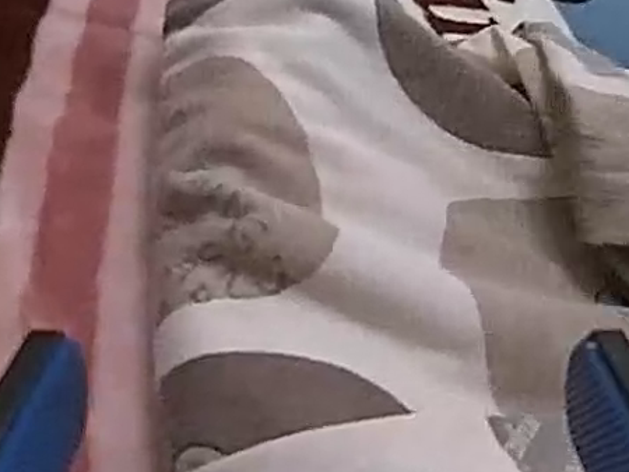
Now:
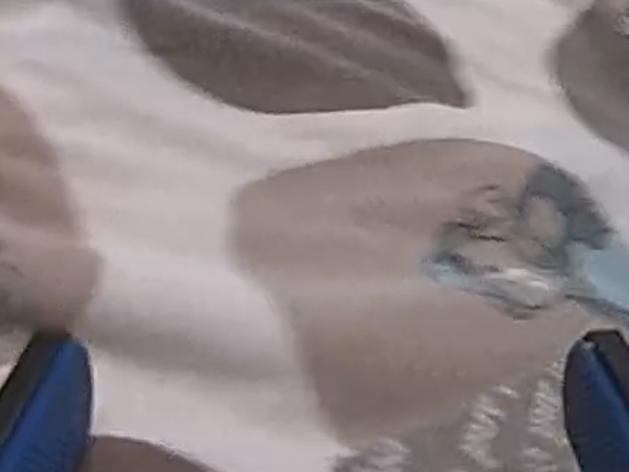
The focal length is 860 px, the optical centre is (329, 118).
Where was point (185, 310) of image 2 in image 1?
[397, 279]
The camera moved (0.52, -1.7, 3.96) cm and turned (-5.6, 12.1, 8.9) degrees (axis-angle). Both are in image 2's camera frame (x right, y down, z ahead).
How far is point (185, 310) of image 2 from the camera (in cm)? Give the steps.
In image 1: (397, 279)
Lens distortion: small
With the camera's turn undone = (397, 279) rotated by (5.6, -12.1, -8.9) degrees = (233, 195)
Shift in y = 195 - 310 = -115 px
Pixels from centre = 195 - 118 = 77 px
Depth = (focal length * move down - pixels from centre * move ahead) / shift = (860 * (-1.7) - 77 * 3.96) / (-115) = (-1462 - 304.92) / (-115) = -1766.92 / (-115) = 15.4 cm
